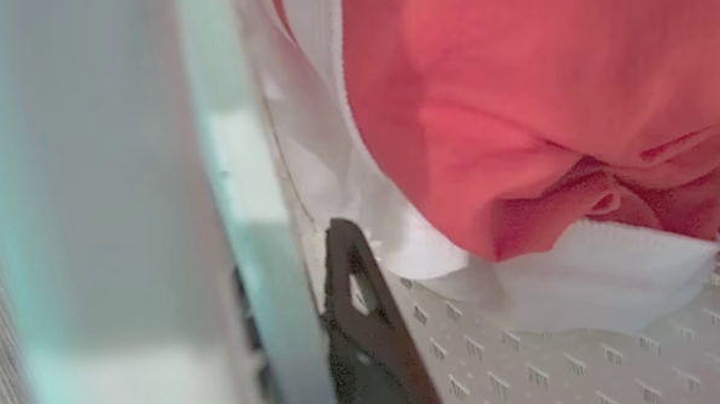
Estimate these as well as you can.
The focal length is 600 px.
Prompt: What's the z-distance of the point at (x=676, y=111) from the camera in m? A rough figure will do.
Response: about 0.18 metres

Prompt: What's the depth to the point at (x=517, y=256) in m? A rough figure will do.
Response: about 0.19 metres

Prompt: Between the point at (x=346, y=73) and the point at (x=499, y=341), how much farther out is the latter in m? A rough figure will do.
Response: about 0.08 metres

Prompt: From the camera's point of view, is the point at (x=500, y=162) more than 0.41 metres away?
Response: no

Prompt: How far back from the lens is the point at (x=448, y=98) in m? A rough figure will do.
Response: about 0.16 metres

Prompt: How far does the point at (x=346, y=73) sit from the point at (x=533, y=181) in m? A rough figure will do.
Response: about 0.07 metres

